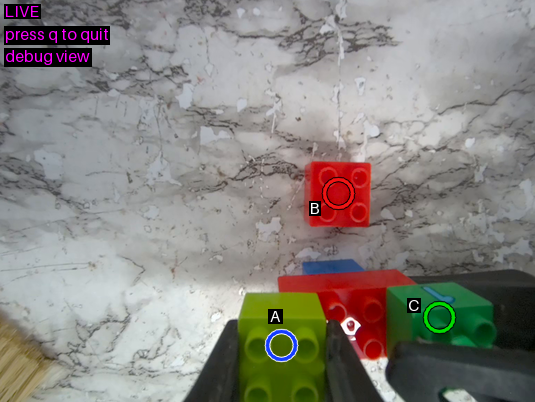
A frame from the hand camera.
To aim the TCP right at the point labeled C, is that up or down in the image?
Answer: Up.
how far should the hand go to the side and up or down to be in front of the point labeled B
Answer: Right by 3.0 cm, up by 3.7 cm.
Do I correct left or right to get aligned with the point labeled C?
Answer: Right.
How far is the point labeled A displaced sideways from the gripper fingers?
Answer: Right by 0.1 cm.
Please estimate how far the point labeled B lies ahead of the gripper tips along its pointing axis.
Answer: Approx. 4.2 cm.
